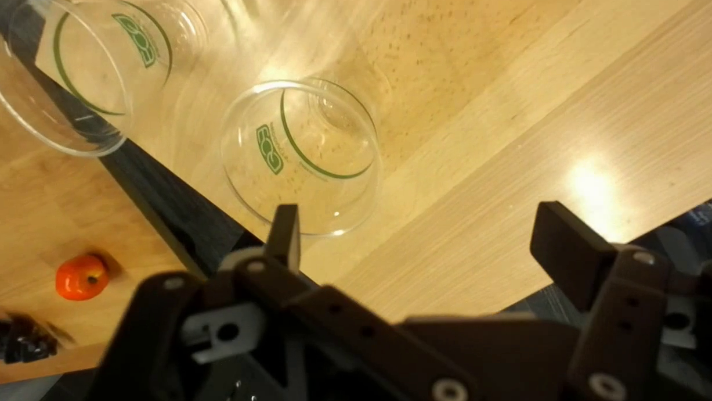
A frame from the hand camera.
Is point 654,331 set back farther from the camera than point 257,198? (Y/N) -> N
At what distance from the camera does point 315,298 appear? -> 92 millimeters
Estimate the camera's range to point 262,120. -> 347 millimeters
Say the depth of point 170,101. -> 358 millimeters
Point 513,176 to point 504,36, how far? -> 102 millimeters
